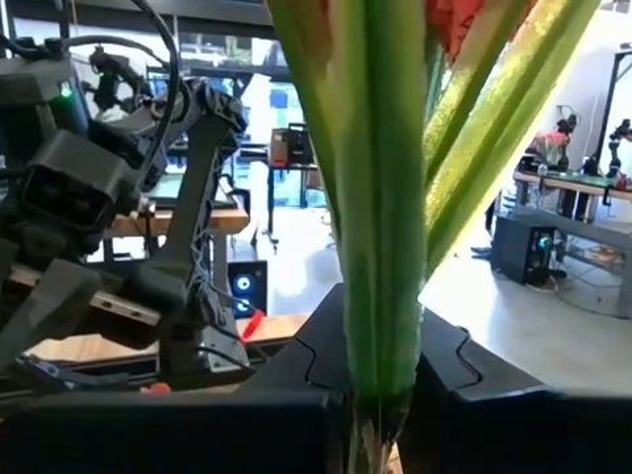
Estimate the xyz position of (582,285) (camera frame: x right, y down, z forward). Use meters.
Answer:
(2.177, 0.392, 3.395)

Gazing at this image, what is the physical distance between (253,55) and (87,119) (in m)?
4.04

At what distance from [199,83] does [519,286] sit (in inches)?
135.36

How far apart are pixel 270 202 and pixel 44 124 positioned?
4121 mm

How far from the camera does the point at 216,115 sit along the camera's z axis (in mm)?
578

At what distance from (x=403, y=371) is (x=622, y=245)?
3.51m

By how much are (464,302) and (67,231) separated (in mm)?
3121

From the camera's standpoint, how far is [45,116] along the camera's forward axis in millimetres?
291

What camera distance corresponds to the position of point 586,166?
3505 mm

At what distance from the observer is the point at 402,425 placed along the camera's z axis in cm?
7.3

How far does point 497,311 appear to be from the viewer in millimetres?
2957

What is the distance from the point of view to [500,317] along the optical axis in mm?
2842

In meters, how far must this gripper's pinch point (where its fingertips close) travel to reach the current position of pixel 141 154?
0.32

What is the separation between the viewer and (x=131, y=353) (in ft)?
2.06

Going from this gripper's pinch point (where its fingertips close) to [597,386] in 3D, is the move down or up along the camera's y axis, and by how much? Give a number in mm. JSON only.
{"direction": "down", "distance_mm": 739}

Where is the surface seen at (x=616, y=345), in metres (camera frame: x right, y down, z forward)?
(1.827, 0.660, 2.513)

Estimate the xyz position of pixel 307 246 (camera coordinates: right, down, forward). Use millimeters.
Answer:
(-79, 93, 4168)

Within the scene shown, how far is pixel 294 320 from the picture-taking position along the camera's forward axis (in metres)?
0.75

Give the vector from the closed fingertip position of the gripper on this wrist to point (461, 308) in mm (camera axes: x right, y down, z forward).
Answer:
(1015, 489, 2885)

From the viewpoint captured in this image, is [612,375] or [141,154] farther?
[612,375]

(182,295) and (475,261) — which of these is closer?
(182,295)

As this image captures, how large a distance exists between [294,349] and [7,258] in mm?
240

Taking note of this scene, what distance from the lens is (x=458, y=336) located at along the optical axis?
75 mm

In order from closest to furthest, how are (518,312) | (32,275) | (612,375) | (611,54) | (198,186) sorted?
1. (32,275)
2. (198,186)
3. (612,375)
4. (518,312)
5. (611,54)

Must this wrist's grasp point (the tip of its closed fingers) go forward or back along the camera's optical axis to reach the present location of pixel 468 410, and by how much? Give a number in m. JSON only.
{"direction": "back", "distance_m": 0.055}

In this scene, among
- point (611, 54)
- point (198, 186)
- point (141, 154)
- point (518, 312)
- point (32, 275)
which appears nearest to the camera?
point (32, 275)

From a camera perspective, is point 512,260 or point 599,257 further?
point 512,260
